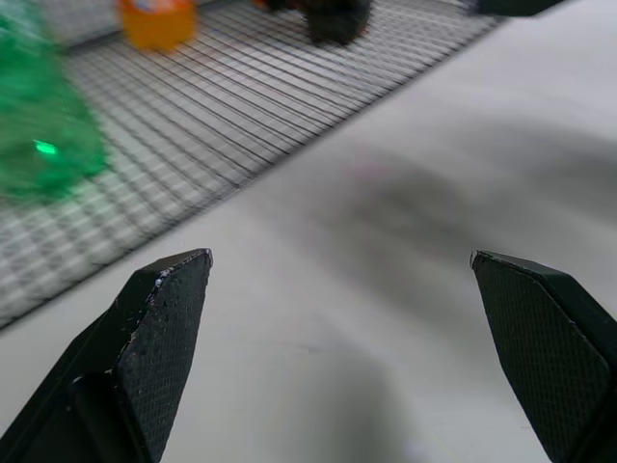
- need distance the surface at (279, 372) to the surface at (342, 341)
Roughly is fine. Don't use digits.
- three centimetres
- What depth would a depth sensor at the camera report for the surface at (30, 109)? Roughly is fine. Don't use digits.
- seventeen centimetres
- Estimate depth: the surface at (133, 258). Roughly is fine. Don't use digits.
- eighteen centimetres
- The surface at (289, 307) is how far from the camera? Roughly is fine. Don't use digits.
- sixteen centimetres
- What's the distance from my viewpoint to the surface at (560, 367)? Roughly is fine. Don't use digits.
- seven centimetres
